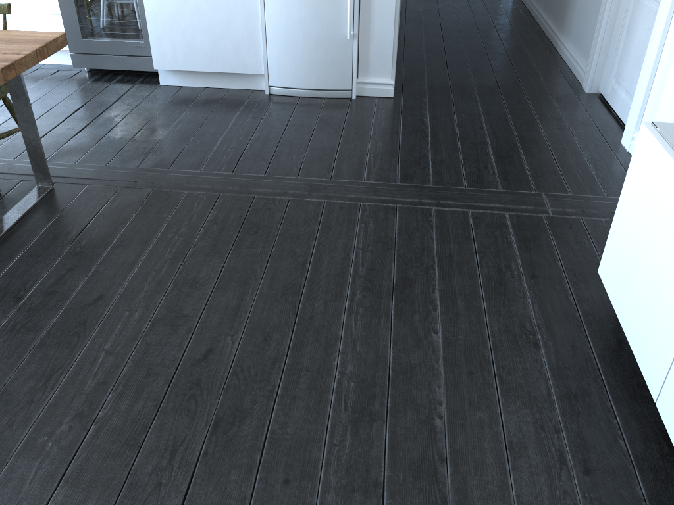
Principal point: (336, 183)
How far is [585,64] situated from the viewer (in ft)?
13.9

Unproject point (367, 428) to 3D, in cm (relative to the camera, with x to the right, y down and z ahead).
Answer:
(9, 73, 172)

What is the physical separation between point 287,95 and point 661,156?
2.67 meters

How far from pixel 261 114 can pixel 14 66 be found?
1.57 m

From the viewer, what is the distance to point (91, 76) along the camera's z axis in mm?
4297

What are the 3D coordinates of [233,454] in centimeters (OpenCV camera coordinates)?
(-29, 77, 164)

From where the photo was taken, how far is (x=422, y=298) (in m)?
2.21

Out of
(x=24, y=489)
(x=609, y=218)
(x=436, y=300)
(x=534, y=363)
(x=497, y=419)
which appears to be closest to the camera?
(x=24, y=489)

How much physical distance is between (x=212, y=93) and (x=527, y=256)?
2.47 metres

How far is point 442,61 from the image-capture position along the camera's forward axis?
466cm

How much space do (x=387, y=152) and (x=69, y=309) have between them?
1816 mm

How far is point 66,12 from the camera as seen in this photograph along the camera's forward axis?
13.4 feet

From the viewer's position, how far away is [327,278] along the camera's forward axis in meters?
2.31

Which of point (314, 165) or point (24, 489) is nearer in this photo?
point (24, 489)

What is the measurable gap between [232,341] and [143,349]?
0.30 meters

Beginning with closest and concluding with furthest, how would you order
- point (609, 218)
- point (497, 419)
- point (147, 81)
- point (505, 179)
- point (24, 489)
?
1. point (24, 489)
2. point (497, 419)
3. point (609, 218)
4. point (505, 179)
5. point (147, 81)

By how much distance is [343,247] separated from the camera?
2491mm

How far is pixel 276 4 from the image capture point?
12.1 feet

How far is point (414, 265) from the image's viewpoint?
2.39 metres

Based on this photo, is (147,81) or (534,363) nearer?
(534,363)

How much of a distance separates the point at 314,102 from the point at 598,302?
89.7 inches

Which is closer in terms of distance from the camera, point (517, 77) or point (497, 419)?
point (497, 419)

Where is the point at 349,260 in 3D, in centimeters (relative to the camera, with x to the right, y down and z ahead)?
(5, 32, 242)
